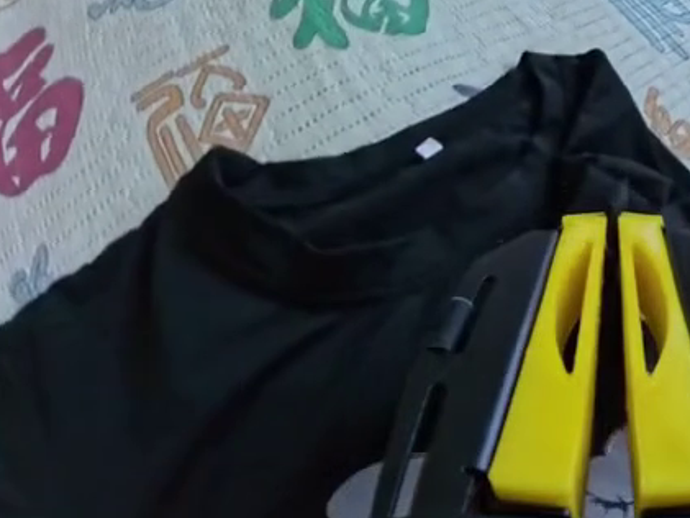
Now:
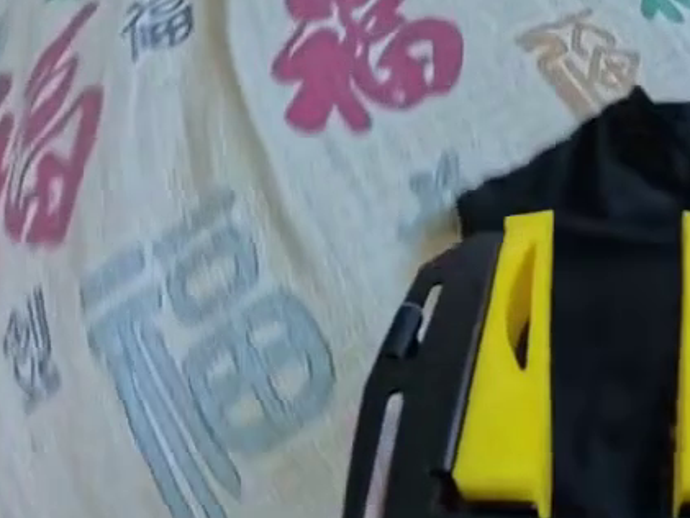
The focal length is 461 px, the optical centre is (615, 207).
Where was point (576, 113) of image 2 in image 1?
[169, 184]
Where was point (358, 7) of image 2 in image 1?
[11, 74]
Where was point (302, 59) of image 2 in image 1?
out of view
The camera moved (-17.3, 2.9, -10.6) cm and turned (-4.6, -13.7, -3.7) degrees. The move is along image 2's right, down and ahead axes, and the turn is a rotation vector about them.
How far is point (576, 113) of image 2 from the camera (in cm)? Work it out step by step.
Same point in image 1: (169, 184)
Lens distortion: too large to triangulate
Estimated depth ≈ 35.1 cm
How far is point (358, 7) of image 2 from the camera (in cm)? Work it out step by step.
Same point in image 1: (11, 74)
Lens distortion: too large to triangulate
Estimated depth ≈ 32.5 cm
